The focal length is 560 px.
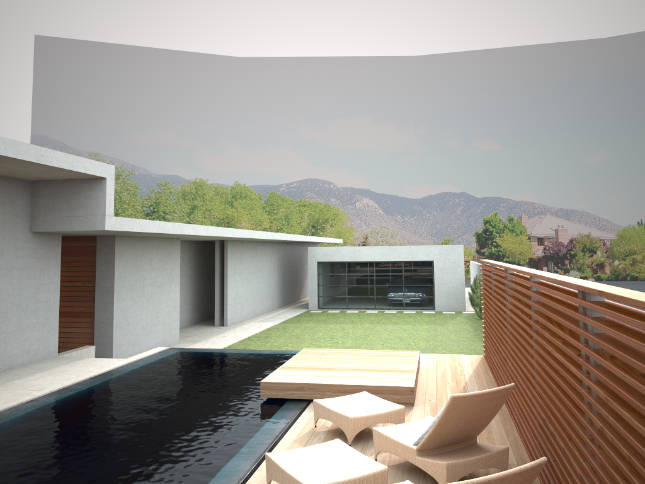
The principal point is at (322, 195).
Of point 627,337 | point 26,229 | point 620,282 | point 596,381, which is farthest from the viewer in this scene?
point 620,282

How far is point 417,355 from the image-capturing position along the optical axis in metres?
8.96

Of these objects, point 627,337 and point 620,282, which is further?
point 620,282

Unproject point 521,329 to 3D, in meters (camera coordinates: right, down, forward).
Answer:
(1.99, 1.34, 5.58)

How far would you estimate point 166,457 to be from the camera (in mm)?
5340

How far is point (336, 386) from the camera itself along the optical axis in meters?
7.13

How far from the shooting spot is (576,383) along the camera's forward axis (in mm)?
3338

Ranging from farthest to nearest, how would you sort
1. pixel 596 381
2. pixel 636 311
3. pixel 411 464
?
1. pixel 411 464
2. pixel 596 381
3. pixel 636 311

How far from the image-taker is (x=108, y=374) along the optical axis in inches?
355

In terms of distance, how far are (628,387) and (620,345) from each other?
201mm

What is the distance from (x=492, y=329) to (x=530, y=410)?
11.1 feet

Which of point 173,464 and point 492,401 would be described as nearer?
point 492,401

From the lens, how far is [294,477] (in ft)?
13.5

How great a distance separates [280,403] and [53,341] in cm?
564

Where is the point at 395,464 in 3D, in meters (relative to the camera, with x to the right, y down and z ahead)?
(0.67, 2.45, 5.07)

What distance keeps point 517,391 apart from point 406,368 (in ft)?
7.66

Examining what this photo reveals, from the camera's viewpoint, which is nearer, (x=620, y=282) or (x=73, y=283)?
(x=73, y=283)

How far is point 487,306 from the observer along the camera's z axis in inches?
370

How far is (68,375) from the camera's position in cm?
892

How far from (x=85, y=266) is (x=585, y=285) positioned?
12.2 metres

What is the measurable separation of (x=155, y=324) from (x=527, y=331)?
11.4 meters

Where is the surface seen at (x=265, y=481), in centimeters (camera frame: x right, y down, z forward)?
(-49, 244, 474)

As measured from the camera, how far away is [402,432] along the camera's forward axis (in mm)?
5136
